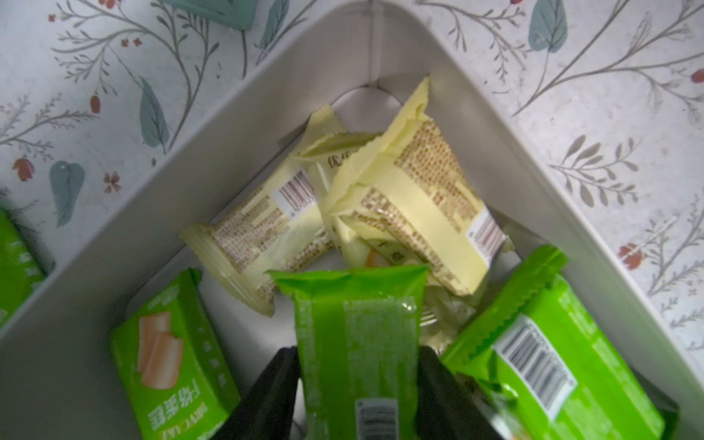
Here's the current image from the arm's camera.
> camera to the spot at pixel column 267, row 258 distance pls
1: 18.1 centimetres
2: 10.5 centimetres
2
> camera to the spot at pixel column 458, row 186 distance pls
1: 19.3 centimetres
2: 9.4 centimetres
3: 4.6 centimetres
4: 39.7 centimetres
2
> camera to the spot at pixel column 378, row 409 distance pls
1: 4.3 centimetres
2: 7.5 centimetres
2
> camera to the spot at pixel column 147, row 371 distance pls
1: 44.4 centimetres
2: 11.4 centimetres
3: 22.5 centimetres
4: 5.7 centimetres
2
